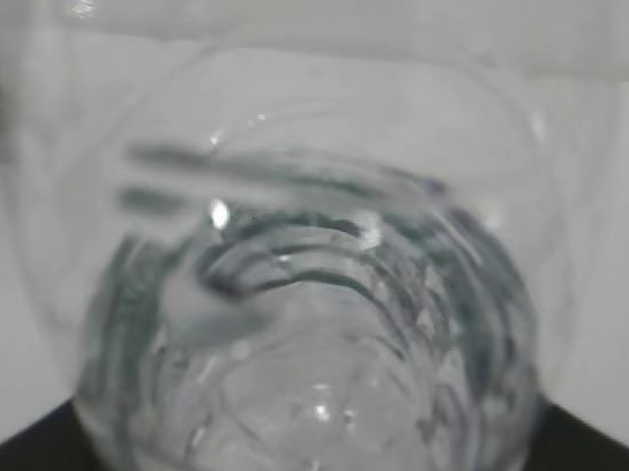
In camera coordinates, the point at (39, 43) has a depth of 44.0 cm.
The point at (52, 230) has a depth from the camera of 28.8 cm.
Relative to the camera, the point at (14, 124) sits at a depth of 35.5 cm.
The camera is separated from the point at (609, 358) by 23.5 cm.
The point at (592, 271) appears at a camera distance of 26.9 cm.
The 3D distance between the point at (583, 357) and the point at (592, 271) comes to 5.1 cm.
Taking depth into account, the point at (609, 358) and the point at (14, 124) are 35.2 cm apart.
